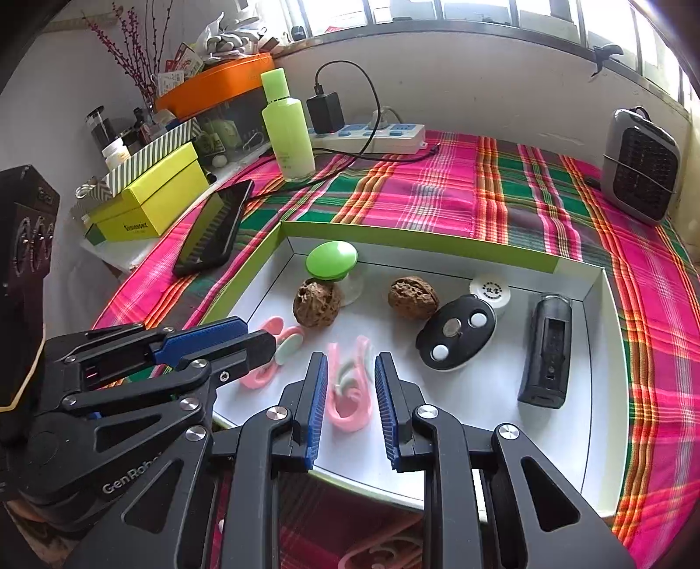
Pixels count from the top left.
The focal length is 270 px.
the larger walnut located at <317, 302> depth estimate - 154 mm
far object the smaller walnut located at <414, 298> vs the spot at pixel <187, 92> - the spot at pixel <187, 92>
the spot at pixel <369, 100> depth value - 447 mm
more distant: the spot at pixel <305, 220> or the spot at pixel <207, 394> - the spot at pixel <305, 220>
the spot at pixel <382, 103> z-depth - 444 mm
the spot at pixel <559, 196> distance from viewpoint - 222 mm
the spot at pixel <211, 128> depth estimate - 421 mm
